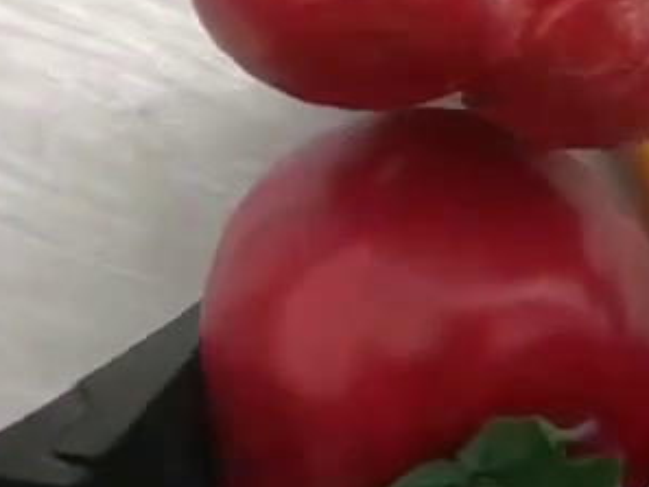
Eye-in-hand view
- How far does the camera sit from the red tomato near x=429, y=361? (Unit: cm)
- 7.6 cm
- How far does the camera sit from pixel x=206, y=322? (Unit: cm)
- 9.1 cm
- How far does the camera sit from pixel x=602, y=223? (Unit: cm)
- 8.3 cm
- How far does the camera sit from pixel x=486, y=387? (Unit: cm)
- 7.6 cm
- How far does the camera sit from pixel x=580, y=252? (Unit: cm)
- 7.9 cm
